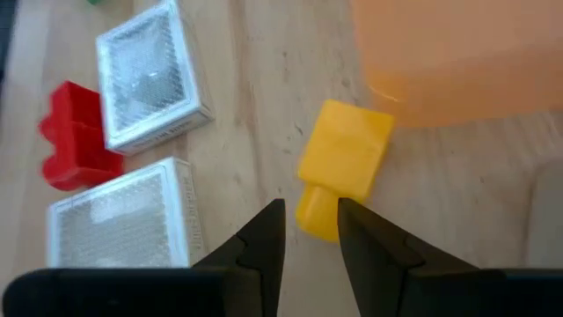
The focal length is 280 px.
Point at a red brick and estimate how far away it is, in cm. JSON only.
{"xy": [76, 136], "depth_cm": 16.6}
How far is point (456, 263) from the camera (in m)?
0.058
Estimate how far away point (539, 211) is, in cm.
11.7
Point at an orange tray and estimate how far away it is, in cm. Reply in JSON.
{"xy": [457, 53], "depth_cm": 14.4}
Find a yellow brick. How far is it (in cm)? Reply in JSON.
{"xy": [342, 165], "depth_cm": 11.7}
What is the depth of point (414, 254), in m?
0.062
